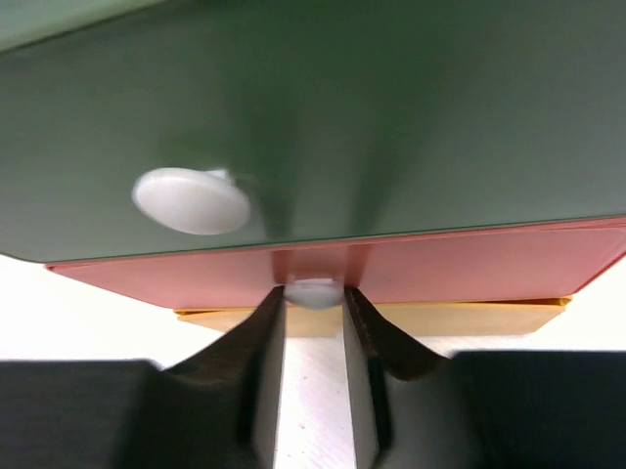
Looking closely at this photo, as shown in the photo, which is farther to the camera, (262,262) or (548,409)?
(262,262)

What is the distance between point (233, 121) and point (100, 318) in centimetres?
29.9

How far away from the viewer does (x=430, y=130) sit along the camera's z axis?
68mm

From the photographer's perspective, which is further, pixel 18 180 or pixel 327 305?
pixel 327 305

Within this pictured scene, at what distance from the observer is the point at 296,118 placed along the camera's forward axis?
66 millimetres

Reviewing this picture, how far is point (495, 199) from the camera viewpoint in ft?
0.291

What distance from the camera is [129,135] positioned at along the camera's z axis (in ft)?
0.231

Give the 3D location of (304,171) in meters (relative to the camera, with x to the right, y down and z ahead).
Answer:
(-0.003, -0.014, 0.080)

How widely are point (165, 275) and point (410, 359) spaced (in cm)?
9.8

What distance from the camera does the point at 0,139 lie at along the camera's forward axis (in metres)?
0.073

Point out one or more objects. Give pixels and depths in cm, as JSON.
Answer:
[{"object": "red drawer", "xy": [470, 270], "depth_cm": 13.0}]

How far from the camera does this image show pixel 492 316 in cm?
17.9

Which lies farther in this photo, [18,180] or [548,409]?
[18,180]

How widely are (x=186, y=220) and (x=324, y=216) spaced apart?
1.31 inches

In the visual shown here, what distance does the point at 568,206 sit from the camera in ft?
0.299

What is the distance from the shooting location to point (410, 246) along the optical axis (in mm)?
113

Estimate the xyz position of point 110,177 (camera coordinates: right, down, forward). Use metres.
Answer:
(-0.045, -0.013, 0.083)

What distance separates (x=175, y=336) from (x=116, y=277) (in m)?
0.146
